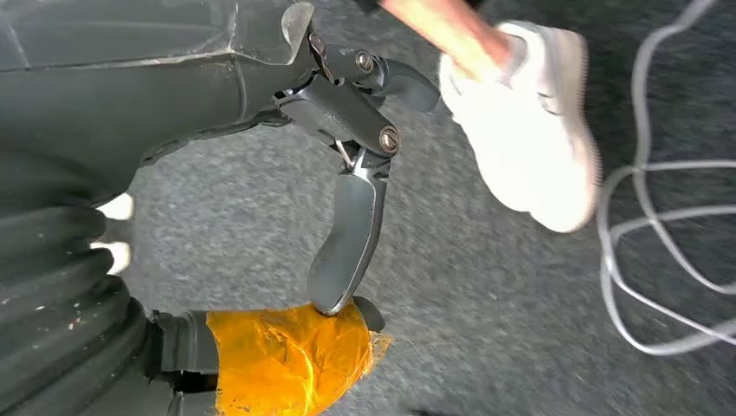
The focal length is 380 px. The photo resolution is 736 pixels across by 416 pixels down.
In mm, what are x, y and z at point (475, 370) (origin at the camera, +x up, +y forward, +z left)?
(-281, 631, -180)

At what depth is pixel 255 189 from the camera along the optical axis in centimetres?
93.4

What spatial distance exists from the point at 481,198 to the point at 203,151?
774 mm

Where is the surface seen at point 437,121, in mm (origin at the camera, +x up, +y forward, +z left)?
(157, 704, -128)

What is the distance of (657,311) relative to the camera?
52.7 centimetres

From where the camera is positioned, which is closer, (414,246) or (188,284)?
(414,246)

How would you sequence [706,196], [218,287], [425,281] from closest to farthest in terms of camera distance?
[706,196], [425,281], [218,287]

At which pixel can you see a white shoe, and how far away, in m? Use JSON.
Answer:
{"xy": [529, 129], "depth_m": 0.459}

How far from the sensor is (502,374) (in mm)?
611

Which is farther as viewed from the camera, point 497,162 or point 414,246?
point 414,246

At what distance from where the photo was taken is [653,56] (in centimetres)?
55.1

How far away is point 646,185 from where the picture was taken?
1.782 feet

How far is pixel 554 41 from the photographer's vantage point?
1.540 feet

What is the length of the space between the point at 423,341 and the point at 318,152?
1.491 ft

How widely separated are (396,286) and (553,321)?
0.271 m

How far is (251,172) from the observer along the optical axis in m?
0.948

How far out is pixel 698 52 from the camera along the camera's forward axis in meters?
0.528

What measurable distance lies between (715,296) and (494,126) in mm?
380
